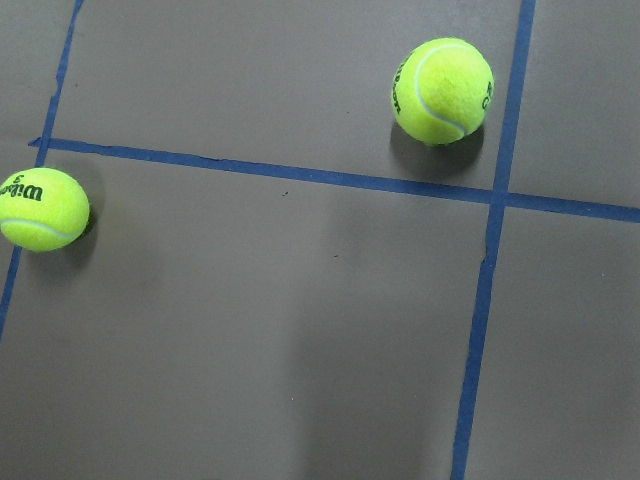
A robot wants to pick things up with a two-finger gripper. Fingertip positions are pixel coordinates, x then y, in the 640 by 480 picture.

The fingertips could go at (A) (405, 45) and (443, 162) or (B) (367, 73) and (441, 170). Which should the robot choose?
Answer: A

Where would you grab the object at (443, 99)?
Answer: [[377, 97], [507, 97]]

